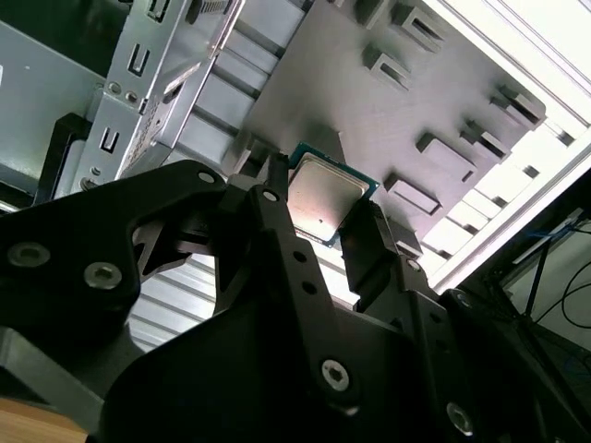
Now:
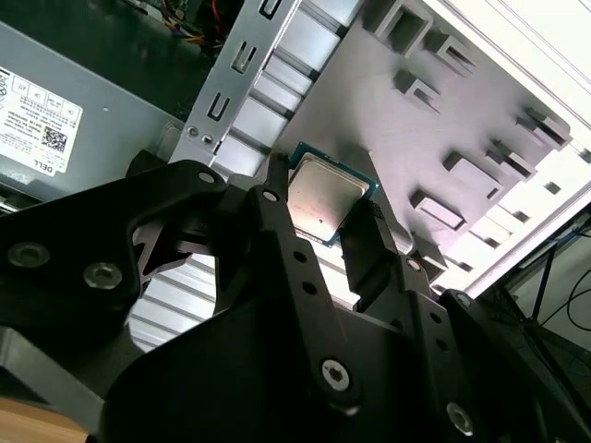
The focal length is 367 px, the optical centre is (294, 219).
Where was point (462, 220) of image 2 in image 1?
[437, 204]
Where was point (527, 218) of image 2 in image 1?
[506, 203]
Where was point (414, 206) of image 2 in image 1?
[387, 189]
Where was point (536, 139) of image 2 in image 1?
[511, 119]
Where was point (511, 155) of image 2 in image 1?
[483, 135]
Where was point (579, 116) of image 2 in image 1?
[553, 94]
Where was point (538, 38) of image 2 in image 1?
[510, 12]
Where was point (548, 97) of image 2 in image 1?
[522, 75]
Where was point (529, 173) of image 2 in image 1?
[503, 154]
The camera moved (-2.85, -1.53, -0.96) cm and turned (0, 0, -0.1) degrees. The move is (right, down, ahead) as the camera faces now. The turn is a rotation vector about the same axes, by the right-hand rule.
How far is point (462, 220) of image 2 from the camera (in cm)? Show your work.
Match in image 1: (437, 204)
Lens distortion: small
With the camera's turn undone = (437, 204) rotated by (0, 0, 0.1) degrees = (437, 204)
Parallax in x = 437 - 462 = -25 px
Pixels from centre = 437 - 294 = 143 px
Depth = (focal length · move right - pixels from centre · move ahead) / parallax = (367 · (-2.85) - 143 · (-0.96)) / (-25) = (-1045.95 - (-137.28)) / (-25) = -908.67 / (-25) = 36.3 cm
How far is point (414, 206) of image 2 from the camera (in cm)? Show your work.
Match in image 1: (387, 189)
Lens distortion: small
With the camera's turn undone = (387, 189) rotated by (0, 0, 0.1) degrees = (387, 189)
Parallax in x = 387 - 414 = -27 px
Pixels from centre = 387 - 294 = 93 px
Depth = (focal length · move right - pixels from centre · move ahead) / parallax = (367 · (-2.85) - 93 · (-0.96)) / (-27) = (-1045.95 - (-89.28)) / (-27) = -956.67 / (-27) = 35.4 cm
